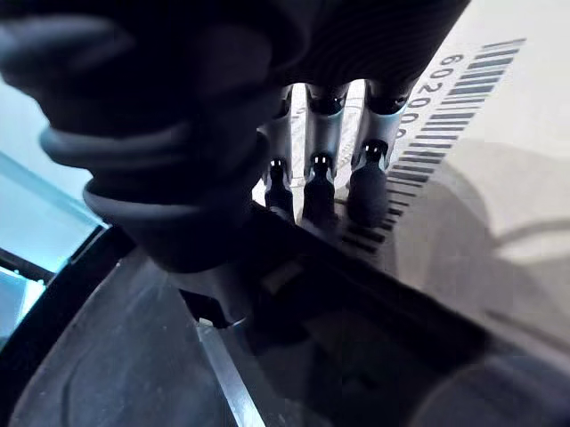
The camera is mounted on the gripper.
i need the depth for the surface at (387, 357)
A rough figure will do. I'd estimate 0.09 meters.
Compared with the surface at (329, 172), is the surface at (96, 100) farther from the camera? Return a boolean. false
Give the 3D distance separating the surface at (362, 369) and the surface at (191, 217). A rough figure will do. roughly 0.08 meters
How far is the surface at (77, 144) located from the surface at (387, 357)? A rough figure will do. The distance is about 0.11 meters.
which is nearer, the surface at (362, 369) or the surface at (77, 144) The surface at (77, 144), I think.
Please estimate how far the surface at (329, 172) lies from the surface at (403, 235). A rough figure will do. About 0.05 meters.
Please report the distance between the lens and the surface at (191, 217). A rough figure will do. It's roughly 0.07 meters from the lens.
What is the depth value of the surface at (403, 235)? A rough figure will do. That's 0.13 meters.
